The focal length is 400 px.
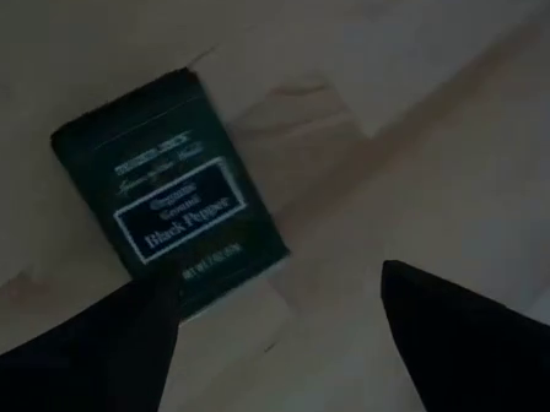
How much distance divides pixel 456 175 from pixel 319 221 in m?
0.08

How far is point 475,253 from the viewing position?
227mm

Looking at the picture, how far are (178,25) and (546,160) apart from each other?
21.5 cm

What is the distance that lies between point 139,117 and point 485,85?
0.18 metres

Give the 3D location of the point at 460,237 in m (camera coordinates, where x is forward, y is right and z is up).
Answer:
(0.223, 0.101, -0.017)

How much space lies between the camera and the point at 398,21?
0.662ft

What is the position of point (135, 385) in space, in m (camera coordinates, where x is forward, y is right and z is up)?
(0.073, -0.026, -0.034)

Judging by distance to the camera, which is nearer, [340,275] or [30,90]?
[30,90]

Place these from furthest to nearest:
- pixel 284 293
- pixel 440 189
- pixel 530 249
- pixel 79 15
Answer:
pixel 530 249 → pixel 440 189 → pixel 284 293 → pixel 79 15

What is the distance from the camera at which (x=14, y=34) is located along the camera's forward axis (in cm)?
15.1

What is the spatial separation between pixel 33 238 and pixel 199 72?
0.327ft

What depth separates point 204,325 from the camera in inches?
7.20

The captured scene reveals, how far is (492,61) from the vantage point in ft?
0.72

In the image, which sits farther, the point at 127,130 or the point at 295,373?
the point at 295,373

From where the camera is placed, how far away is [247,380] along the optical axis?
0.627 ft

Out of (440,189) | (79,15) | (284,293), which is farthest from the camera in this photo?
(440,189)

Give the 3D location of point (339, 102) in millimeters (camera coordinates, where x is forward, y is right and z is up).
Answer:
(195, 31, 50)

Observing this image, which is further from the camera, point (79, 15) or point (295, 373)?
point (295, 373)

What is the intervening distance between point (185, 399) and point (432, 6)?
229 millimetres

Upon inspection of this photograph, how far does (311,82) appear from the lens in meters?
0.19

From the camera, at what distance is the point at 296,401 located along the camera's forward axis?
0.656 feet

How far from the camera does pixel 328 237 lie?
0.20 metres

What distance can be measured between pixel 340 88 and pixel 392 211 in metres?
0.07
